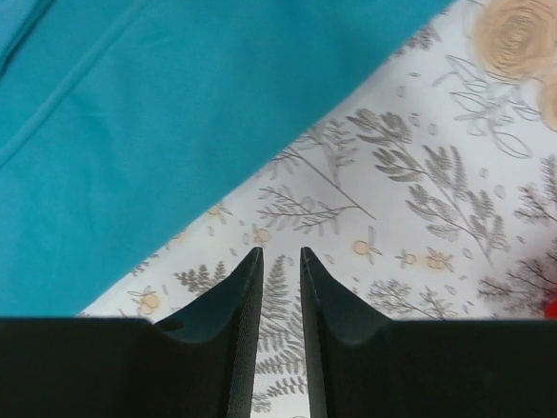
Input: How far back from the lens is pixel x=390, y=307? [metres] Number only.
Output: 0.218
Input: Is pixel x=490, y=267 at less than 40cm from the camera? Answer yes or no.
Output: Yes
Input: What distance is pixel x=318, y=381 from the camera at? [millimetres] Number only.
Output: 84
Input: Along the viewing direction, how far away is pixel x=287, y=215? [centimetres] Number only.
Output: 21.3
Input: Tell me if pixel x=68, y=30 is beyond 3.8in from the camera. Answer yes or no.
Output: Yes
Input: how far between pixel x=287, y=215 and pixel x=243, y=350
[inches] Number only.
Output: 5.0
